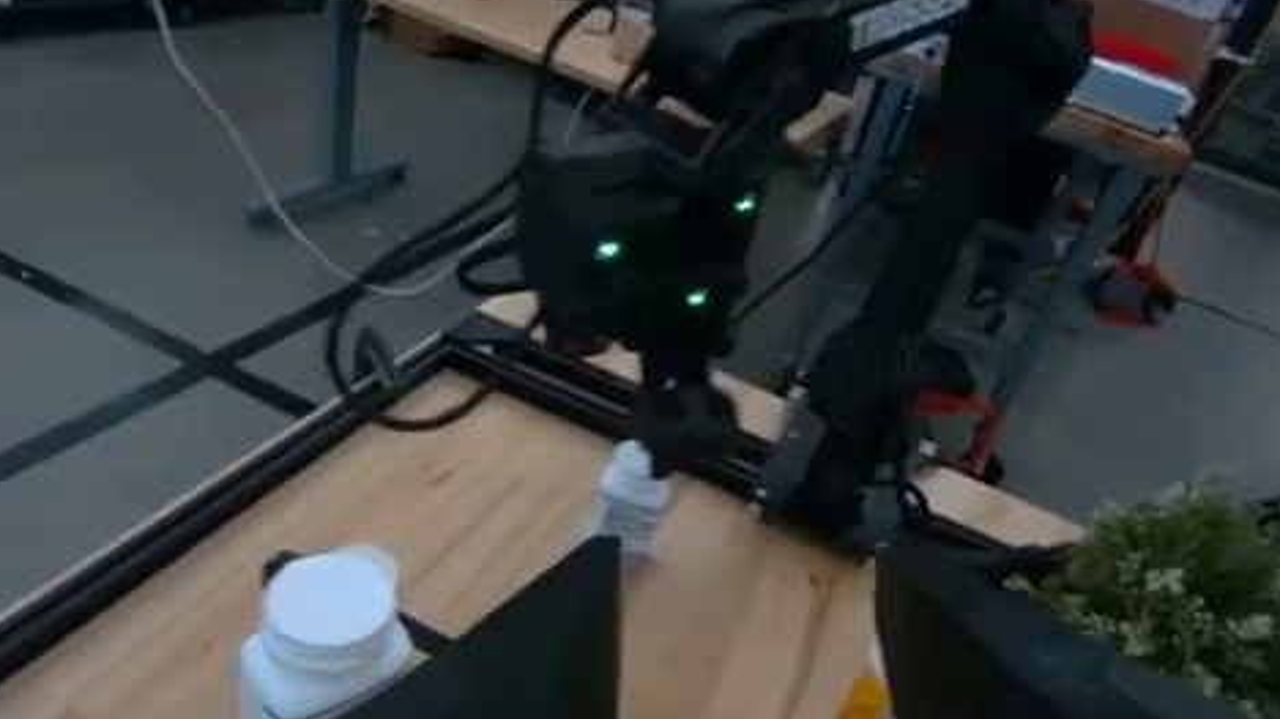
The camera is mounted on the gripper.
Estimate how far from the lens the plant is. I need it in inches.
about 20.0in
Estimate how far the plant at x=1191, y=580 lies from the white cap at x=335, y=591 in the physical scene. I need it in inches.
about 18.3in
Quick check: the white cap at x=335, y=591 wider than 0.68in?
yes
